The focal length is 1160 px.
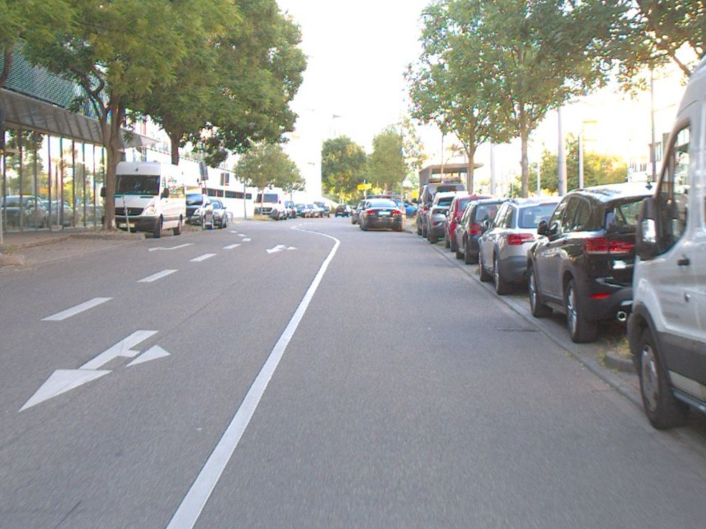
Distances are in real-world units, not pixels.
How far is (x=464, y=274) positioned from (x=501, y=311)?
24.2 feet

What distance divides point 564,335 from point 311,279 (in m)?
9.06

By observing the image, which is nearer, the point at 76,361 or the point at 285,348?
the point at 76,361

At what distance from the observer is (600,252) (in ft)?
38.9

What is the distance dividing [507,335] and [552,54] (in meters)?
3.83

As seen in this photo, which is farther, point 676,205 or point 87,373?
point 87,373

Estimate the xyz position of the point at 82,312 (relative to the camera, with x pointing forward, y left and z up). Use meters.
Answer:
(15.29, 3.53, -0.60)

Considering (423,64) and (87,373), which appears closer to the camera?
(87,373)

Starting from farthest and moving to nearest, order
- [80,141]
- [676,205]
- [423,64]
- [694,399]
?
[80,141], [423,64], [676,205], [694,399]

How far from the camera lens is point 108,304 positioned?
16.4 metres

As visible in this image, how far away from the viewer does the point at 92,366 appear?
422 inches

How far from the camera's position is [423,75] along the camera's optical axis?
3498cm

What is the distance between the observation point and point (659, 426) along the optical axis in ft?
26.5

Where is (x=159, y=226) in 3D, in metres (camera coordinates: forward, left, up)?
(39.55, 6.57, 1.23)

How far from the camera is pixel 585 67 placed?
12.1 metres

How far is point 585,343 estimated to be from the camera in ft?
40.3

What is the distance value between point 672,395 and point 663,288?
677mm

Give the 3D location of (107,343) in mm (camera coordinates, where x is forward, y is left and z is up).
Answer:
(12227, 2557, -787)

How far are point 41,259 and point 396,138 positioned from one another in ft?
168

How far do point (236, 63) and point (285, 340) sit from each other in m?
25.7

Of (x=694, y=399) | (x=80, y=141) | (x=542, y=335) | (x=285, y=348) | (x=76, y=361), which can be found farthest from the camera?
(x=80, y=141)

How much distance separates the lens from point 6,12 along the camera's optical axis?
1615 centimetres

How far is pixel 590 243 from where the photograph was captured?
1200 centimetres
